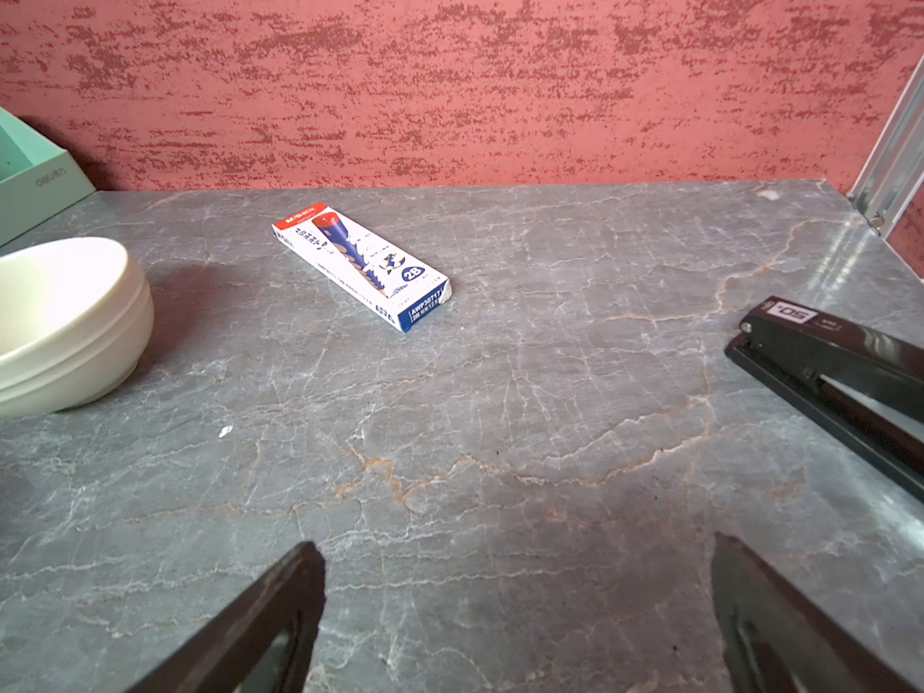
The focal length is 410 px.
Query: Left of the end effector or right of it, where's the cream bowl at (70, 326)?
Result: I'd say left.
Query: How far ahead of your fingertips is the cream bowl at (70, 326), counting only the way the gripper faces?
Result: Estimated 4.9 inches.
